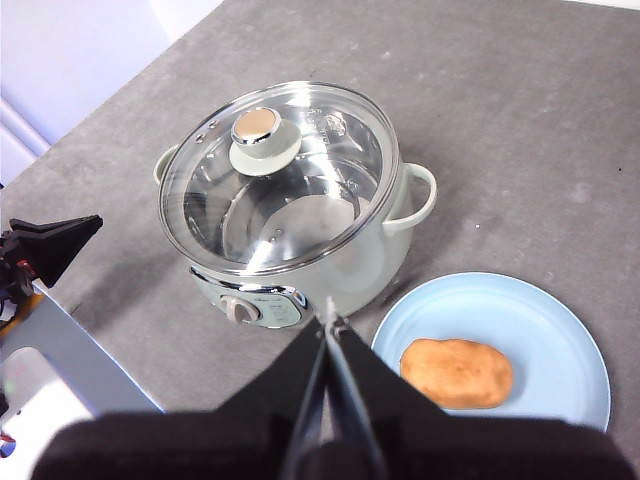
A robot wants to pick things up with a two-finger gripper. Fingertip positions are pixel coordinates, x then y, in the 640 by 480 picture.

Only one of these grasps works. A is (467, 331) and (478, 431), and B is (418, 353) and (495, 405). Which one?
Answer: A

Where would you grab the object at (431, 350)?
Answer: [[453, 336], [456, 424]]

